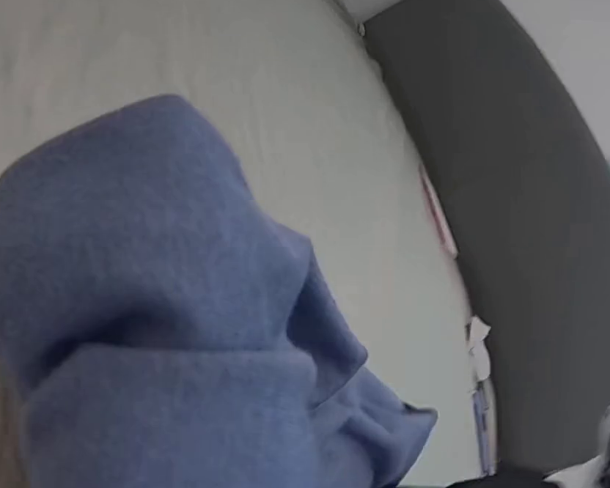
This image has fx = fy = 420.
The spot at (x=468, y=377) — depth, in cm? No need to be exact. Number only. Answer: 74
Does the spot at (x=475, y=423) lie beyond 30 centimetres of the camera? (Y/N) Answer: Y.
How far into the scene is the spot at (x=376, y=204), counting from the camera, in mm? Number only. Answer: 446
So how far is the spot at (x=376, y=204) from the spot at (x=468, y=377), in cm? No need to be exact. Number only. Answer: 47
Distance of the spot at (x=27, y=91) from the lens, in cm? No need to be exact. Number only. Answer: 10
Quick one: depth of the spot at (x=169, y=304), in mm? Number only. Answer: 62
